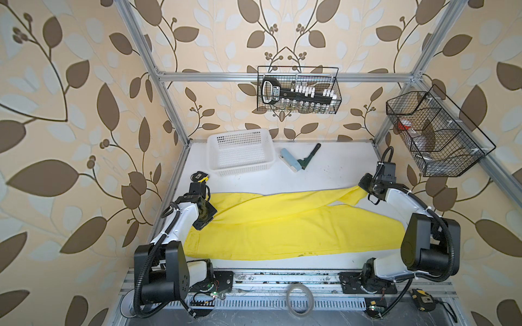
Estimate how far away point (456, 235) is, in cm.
44.5
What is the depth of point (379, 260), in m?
0.64
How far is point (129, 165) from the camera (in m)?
0.79
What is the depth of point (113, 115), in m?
0.72
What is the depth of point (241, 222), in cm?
92.1
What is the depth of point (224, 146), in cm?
116.4
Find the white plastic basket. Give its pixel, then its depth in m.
(232, 151), 1.180 m
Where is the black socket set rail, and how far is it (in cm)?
(272, 91), 86.5 cm
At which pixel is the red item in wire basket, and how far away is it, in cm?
(406, 124), 82.3 cm
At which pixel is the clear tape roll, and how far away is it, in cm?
(308, 310), 66.7 cm
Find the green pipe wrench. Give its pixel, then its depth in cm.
(304, 162), 111.2 cm
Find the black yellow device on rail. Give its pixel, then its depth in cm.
(424, 301), 69.1 cm
